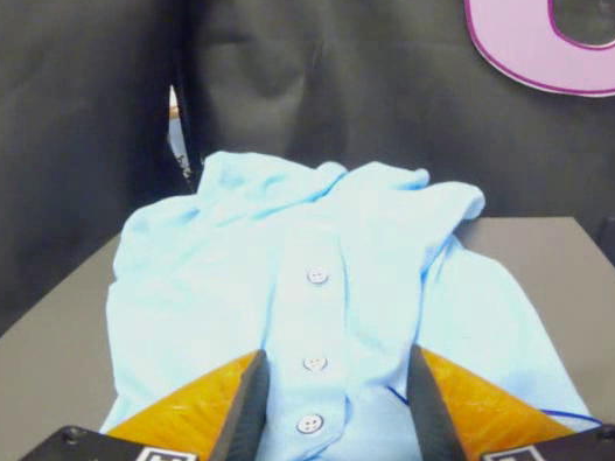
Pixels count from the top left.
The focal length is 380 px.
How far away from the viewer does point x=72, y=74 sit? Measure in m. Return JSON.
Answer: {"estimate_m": 0.263}
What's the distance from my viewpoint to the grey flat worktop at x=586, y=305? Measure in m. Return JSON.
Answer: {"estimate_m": 0.170}
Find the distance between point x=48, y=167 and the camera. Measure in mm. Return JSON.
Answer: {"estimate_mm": 272}
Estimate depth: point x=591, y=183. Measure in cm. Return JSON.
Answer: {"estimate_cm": 43.3}
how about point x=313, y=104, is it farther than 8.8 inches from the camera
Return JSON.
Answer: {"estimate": true}
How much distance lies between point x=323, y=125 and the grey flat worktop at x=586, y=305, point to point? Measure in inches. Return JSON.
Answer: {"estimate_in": 16.0}
